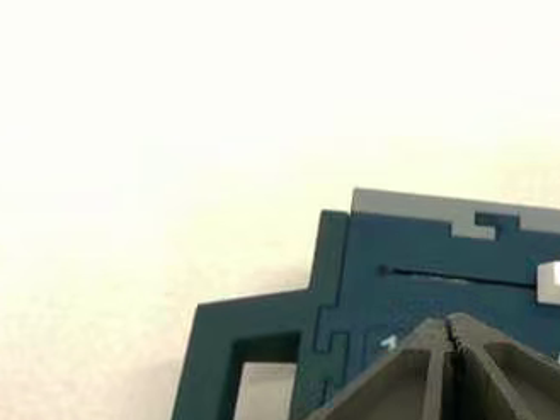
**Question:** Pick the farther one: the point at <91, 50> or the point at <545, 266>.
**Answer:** The point at <91, 50>

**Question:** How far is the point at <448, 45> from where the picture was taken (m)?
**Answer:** 0.407 meters

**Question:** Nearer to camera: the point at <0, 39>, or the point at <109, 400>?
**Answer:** The point at <109, 400>

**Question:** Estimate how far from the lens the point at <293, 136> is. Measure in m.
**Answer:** 0.389 meters

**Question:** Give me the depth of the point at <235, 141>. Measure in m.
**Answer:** 0.391 meters

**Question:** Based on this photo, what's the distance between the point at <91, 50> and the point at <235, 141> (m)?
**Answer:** 0.101 meters

